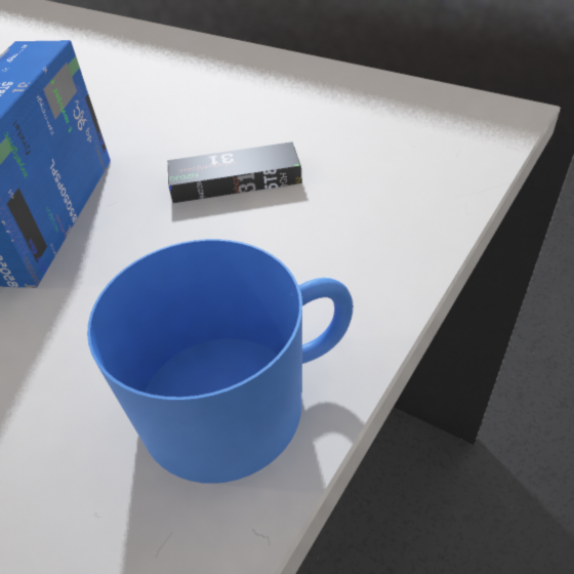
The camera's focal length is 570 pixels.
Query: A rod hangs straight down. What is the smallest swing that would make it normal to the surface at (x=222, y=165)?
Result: Around 0 degrees
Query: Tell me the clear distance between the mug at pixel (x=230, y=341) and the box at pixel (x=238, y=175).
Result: Around 14.7 centimetres
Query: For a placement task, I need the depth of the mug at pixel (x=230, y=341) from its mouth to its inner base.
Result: Around 7.4 centimetres
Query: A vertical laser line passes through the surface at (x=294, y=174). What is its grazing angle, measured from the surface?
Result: Around 0 degrees
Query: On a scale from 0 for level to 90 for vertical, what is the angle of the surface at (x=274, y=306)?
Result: Around 87 degrees
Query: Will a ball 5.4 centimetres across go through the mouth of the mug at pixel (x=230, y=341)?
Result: Yes
